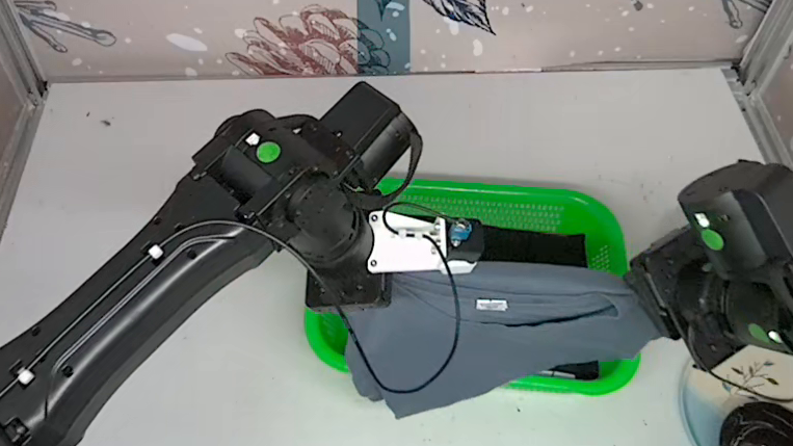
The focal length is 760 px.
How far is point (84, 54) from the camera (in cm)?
124.0
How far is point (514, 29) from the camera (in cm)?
124.2
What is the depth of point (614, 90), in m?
1.229
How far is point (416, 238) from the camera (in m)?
0.599
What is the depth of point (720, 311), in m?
0.525
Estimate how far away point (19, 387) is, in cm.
42.1
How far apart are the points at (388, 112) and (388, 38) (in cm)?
70.8
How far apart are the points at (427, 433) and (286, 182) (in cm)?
52.2
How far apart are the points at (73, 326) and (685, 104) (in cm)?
105.2
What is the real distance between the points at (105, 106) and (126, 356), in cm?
83.5
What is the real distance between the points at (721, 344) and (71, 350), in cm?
47.1
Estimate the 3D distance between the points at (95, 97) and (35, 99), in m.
0.103
